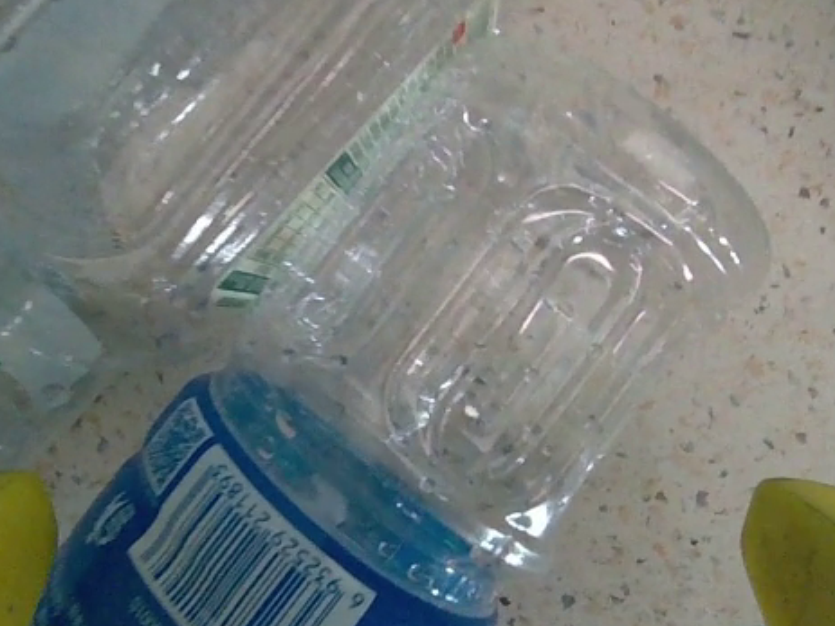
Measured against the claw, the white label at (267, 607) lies left.
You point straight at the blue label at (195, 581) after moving 25 millimetres to the left and 4 millimetres down.
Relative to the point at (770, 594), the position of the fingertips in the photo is higher.
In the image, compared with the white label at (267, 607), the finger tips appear higher.
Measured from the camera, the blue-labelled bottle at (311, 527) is 89 millimetres away.
